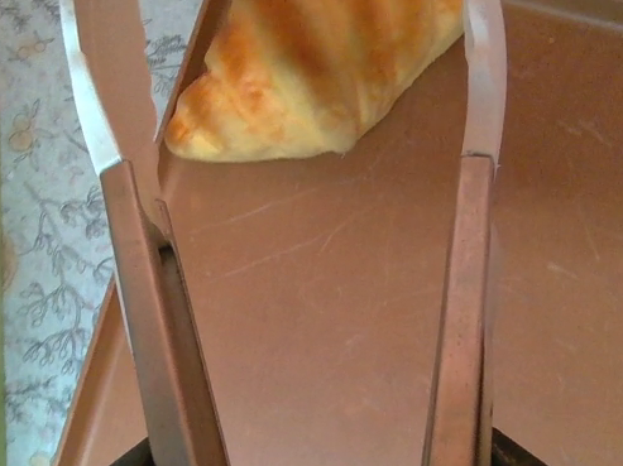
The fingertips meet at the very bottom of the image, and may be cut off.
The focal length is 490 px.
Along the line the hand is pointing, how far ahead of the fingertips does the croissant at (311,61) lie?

13.2 cm

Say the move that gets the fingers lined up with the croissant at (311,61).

0.3 cm to the left, 6.6 cm up

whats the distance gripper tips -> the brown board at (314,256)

13.8 cm

